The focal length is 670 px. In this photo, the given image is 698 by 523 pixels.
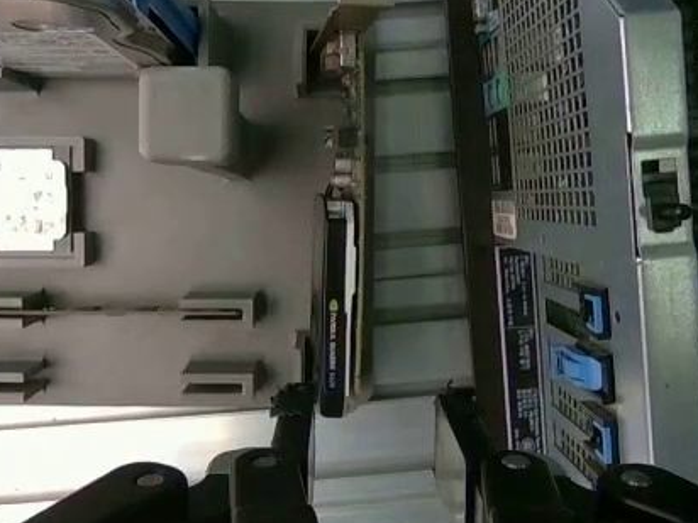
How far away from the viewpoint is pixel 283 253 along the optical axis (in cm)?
34.3

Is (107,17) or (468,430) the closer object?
(468,430)

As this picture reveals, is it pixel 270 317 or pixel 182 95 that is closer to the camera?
pixel 182 95

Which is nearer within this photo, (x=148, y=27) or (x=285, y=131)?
(x=148, y=27)

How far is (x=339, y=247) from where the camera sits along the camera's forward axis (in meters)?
0.27

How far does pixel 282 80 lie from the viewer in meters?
0.33

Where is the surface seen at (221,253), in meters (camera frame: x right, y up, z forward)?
(-0.066, 0.005, 0.342)

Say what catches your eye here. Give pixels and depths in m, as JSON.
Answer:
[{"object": "gpu", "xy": [334, 308], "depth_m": 0.271}, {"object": "pale metal bracket", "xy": [349, 55], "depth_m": 0.258}]

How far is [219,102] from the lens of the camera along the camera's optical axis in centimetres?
19.8

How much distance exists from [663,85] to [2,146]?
0.964 ft

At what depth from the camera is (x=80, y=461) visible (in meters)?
0.36

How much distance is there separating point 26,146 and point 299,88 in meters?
0.14

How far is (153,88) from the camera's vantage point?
0.20 metres

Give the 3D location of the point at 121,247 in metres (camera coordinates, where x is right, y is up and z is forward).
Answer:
(-0.117, 0.007, 0.340)

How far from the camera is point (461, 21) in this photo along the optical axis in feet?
1.06

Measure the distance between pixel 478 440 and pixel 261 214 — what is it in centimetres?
23.4

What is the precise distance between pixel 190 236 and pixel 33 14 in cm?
14.9

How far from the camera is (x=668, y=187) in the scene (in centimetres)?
18.2
